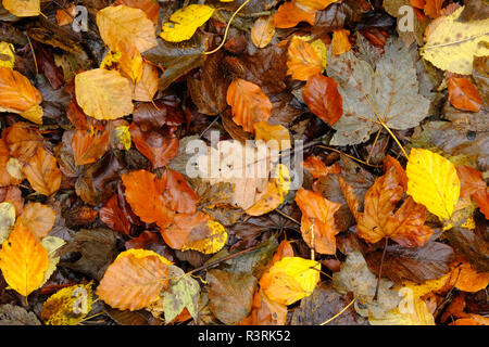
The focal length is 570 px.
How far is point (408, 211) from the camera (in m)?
0.53
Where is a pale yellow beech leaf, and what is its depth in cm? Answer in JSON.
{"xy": [433, 182], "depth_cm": 52.1}
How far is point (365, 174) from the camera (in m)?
0.55
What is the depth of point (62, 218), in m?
0.56
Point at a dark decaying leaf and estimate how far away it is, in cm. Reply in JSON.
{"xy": [413, 261], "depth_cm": 53.3}
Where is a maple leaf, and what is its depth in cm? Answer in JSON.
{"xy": [376, 93], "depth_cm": 54.3}
